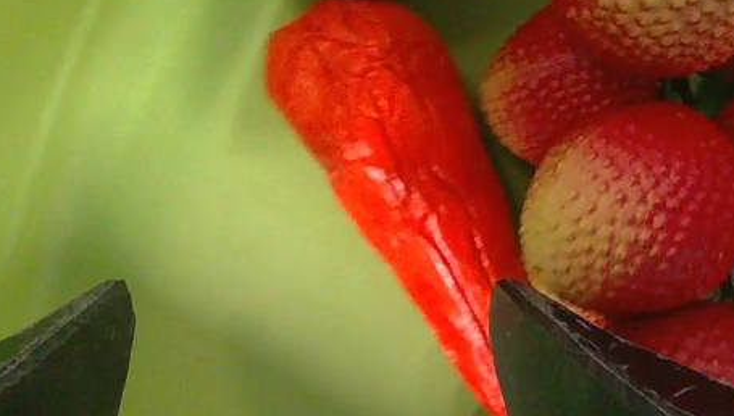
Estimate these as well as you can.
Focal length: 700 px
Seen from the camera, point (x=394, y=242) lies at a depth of 15 cm.
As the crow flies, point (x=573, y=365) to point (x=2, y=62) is 12 cm.
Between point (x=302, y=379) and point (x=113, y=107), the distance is 9 cm.
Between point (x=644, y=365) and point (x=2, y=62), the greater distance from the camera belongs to point (x=2, y=62).
